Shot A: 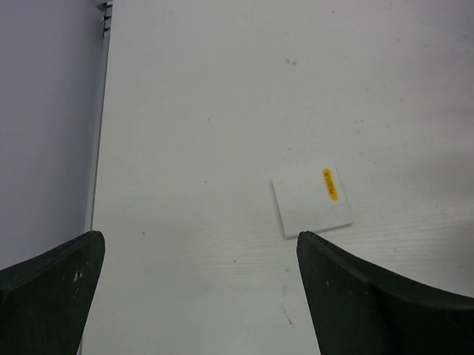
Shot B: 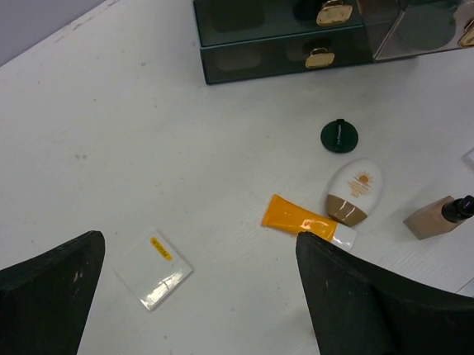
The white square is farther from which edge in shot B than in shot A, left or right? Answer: Right.
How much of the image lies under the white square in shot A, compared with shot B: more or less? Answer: More.
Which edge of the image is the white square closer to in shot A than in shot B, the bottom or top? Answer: Top.
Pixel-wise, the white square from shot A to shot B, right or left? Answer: Left.
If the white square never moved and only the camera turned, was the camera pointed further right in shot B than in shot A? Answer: Yes.
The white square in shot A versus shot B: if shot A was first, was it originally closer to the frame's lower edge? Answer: No.
